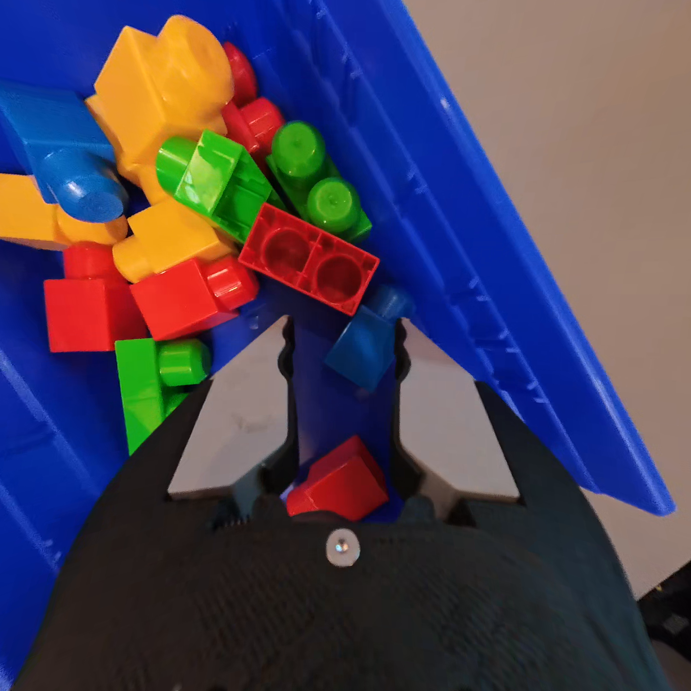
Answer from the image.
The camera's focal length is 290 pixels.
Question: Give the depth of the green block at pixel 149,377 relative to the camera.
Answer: 15.5 centimeters

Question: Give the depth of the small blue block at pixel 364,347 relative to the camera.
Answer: 15.3 centimeters

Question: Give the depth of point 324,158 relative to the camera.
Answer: 14.6 centimeters

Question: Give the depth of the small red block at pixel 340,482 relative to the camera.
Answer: 16.1 centimeters

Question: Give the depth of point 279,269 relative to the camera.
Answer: 15.9 centimeters

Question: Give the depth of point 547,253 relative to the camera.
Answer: 18.5 centimeters

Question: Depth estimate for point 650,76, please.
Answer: 17.7 centimeters

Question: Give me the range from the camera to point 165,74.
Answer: 10.8 centimeters

